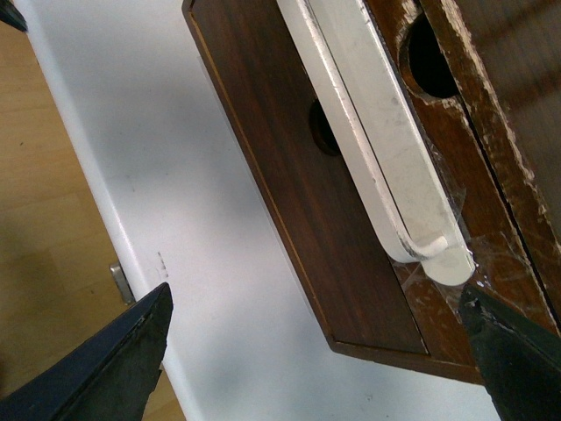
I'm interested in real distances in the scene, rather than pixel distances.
1. Now find how far the spot at pixel (142, 65) is from the spot at pixel (90, 167).
About 0.103 m
2. Estimate the distance between the camera and the spot at pixel (300, 383).
About 0.305 m
3. is the spot at pixel (416, 48) nearer to camera compared to the spot at pixel (90, 167)
Yes
4. What depth would a depth sensor at the camera report for the spot at pixel (112, 326)?
About 0.081 m
5. Depth reading at the spot at pixel (142, 65)?
About 0.301 m
6. For this image, is the spot at pixel (329, 284) less than 0.15 m away from the camera?
No
7. Say the depth of the spot at pixel (249, 247).
About 0.309 m
